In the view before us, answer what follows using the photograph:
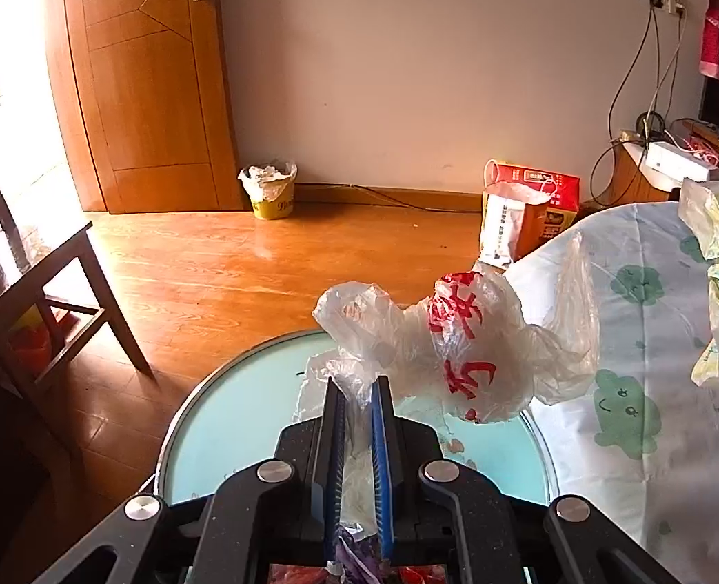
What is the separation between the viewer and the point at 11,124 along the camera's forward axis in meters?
2.19

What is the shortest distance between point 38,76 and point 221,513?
3.47 m

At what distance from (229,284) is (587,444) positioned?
1318 millimetres

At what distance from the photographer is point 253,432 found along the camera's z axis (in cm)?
25.3

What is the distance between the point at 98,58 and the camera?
4.610 ft

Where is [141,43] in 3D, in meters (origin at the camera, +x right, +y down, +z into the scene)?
(-0.893, -1.015, 1.362)

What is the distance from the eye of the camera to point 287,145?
1702mm

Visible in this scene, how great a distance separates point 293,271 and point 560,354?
1318 mm

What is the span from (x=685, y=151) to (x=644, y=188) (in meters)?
0.21

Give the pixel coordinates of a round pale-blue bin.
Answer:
[217, 438]

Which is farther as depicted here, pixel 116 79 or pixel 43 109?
pixel 43 109

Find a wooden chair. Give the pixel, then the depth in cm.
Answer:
(32, 246), 77.0 cm

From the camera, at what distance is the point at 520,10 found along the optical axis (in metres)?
1.22

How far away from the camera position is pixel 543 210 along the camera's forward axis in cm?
131.3

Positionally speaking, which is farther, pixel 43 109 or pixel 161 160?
pixel 43 109

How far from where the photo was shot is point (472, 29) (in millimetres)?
1304

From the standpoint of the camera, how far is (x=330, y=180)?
1.78 metres

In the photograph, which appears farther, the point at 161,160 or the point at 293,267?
the point at 161,160

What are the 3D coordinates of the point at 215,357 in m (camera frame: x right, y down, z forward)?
(-0.395, 0.181, 1.115)

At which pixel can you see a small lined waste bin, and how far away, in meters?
(269,187), 1.639 meters
